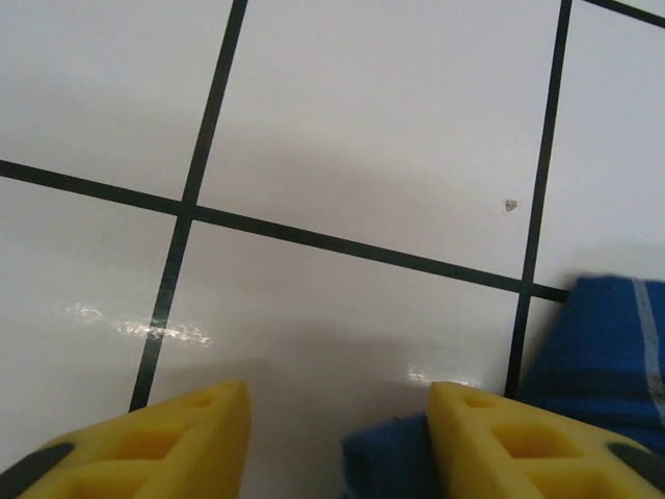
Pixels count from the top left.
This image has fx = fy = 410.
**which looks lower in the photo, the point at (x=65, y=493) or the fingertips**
the point at (x=65, y=493)

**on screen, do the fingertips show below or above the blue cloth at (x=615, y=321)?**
below

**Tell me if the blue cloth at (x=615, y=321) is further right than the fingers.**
yep

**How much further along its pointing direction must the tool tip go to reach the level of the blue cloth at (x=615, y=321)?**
~2.5 centimeters

